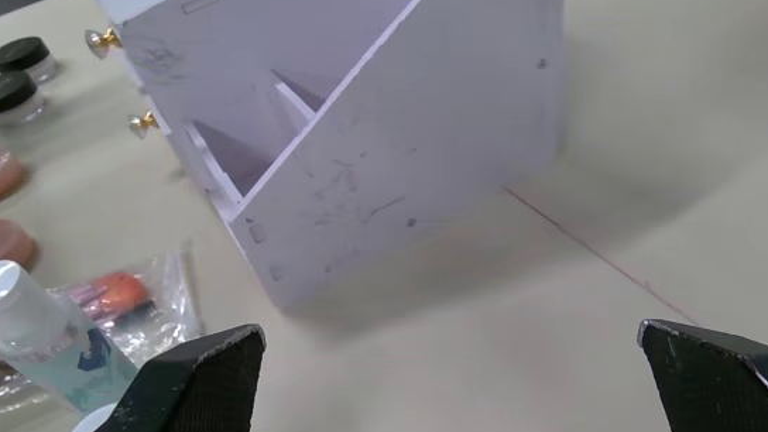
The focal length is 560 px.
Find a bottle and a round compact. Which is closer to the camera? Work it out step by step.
Bottle: at (43, 333), depth ≈ 18.8 cm
Round compact: at (7, 98), depth ≈ 47.8 cm
Depths: 18.8 < 47.8
Closer to the camera: bottle
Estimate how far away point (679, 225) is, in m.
0.271
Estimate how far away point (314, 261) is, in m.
0.274
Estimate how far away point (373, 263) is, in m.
0.291
